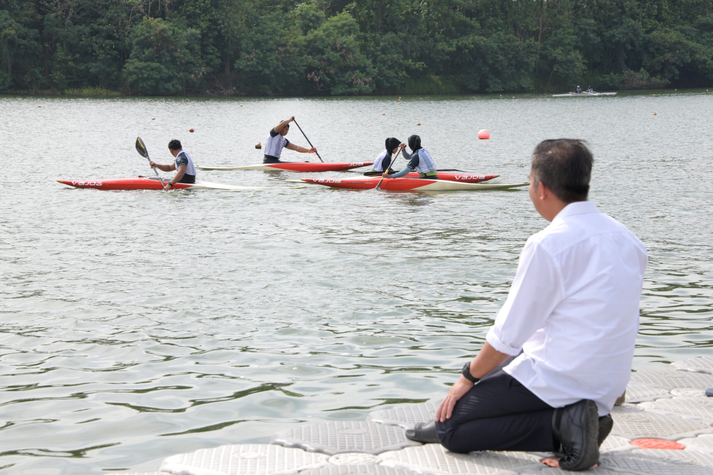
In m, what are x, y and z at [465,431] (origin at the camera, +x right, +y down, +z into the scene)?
(0.50, 0.89, 3.36)

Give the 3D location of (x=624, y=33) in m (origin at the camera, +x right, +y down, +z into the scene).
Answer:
(26.11, -19.94, 71.50)

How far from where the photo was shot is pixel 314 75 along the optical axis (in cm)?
6406

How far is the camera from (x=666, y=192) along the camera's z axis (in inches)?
554

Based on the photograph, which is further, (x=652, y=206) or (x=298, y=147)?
(x=298, y=147)

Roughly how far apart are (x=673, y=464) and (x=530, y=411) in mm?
656

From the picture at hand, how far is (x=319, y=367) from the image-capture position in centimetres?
545

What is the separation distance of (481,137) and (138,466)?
2455 cm

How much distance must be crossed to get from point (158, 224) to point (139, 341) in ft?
18.5

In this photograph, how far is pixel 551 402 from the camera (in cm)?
322

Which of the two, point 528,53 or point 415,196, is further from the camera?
point 528,53

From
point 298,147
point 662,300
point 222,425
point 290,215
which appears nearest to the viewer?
point 222,425

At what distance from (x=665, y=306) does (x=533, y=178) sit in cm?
434

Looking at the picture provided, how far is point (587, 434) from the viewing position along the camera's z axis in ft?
10.2

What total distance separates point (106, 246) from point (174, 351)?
441cm

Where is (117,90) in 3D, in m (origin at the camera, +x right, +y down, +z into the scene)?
(-18.99, -11.71, 58.25)

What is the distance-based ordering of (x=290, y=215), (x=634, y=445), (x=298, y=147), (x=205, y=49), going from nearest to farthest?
(x=634, y=445), (x=290, y=215), (x=298, y=147), (x=205, y=49)

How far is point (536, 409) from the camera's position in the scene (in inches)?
129

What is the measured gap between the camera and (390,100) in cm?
5747

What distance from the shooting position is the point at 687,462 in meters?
3.25

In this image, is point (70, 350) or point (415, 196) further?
point (415, 196)

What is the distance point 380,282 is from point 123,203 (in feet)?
23.6

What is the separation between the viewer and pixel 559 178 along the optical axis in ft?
10.3
